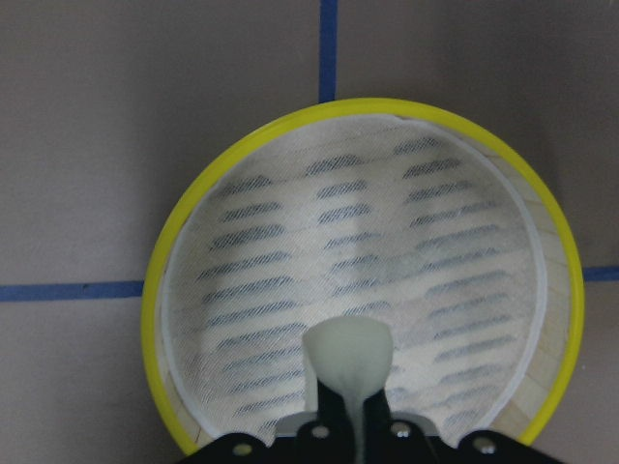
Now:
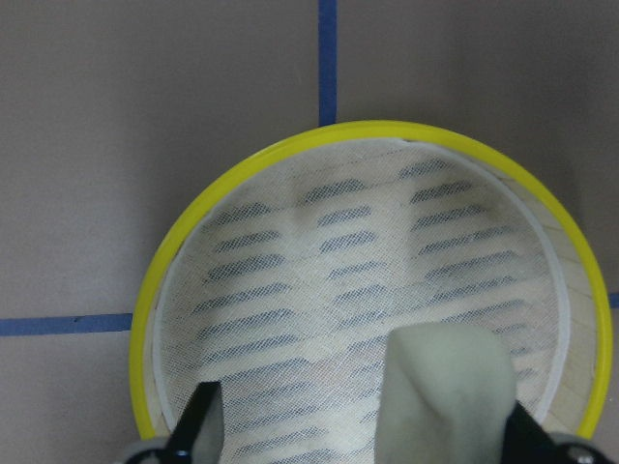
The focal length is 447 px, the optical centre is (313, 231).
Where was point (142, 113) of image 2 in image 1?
[150, 89]
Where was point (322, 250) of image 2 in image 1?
[321, 221]
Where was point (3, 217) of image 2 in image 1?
[14, 186]
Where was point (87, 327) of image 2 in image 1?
[95, 293]
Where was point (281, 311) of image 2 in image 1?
[281, 278]
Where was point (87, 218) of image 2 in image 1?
[96, 189]
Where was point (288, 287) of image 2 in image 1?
[288, 256]
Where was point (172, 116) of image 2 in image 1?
[179, 92]
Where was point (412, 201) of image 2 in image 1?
[405, 176]
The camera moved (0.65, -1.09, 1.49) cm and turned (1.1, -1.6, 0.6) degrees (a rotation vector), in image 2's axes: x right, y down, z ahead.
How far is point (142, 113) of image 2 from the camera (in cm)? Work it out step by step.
Same point in image 1: (150, 89)
Lens distortion: small
Corrected for the turn = (150, 89) rotated by (-1.1, 1.6, -0.6) degrees = (163, 101)
Parallax in x = 163 - 142 = 21 px
Pixels from centre = 163 - 313 = -150 px
Depth = (focal length × move right - pixels from centre × move ahead) / parallax = (447 × 0.65 - (-150) × 1.49) / 21 = (290.55 - (-223.5)) / 21 = 514.05 / 21 = 24.5 cm
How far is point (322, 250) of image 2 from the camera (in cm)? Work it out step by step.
Same point in image 1: (321, 221)
Lens distortion: small
Corrected for the turn = (321, 221) rotated by (-1.1, 1.6, -0.6) degrees = (333, 229)
Parallax in y = 229 - 250 = -21 px
Pixels from centre = 229 - 231 = -2 px
Depth = (focal length × move down - pixels from centre × move ahead) / parallax = (447 × (-1.09) - (-2) × 1.49) / (-21) = (-487.23 - (-2.98)) / (-21) = -484.25 / (-21) = 23.1 cm
